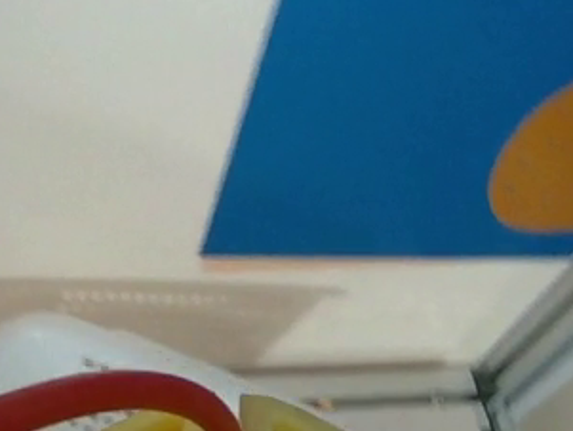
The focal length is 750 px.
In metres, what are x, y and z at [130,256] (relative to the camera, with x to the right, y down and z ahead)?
(-0.089, 0.023, 0.420)

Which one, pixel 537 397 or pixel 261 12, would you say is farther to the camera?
pixel 537 397

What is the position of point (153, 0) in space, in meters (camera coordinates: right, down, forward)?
(-0.052, -0.084, 0.285)

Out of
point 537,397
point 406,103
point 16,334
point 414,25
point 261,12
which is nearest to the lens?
point 261,12

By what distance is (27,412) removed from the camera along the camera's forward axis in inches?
2.63

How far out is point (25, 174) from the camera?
1.148 ft

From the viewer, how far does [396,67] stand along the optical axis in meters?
0.340

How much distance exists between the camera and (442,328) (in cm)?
56.2

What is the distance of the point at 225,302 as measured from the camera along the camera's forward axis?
47.8 cm

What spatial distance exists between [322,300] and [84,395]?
43.0 cm

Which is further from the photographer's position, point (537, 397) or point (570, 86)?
point (537, 397)

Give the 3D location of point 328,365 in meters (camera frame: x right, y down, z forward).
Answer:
(0.030, 0.112, 0.578)

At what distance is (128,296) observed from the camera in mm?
454

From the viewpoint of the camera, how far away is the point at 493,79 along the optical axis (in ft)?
1.173

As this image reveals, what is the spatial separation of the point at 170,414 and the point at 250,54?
25.0 cm

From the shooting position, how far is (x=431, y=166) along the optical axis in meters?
0.404

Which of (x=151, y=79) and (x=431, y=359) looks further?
(x=431, y=359)

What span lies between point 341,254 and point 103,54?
0.211 metres

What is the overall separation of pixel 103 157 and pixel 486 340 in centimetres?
36.1

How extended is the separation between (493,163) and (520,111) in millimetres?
39

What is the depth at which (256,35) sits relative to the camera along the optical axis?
0.309 m

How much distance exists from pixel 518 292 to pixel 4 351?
344 mm

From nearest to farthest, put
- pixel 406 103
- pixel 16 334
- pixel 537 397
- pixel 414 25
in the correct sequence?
pixel 414 25
pixel 406 103
pixel 16 334
pixel 537 397
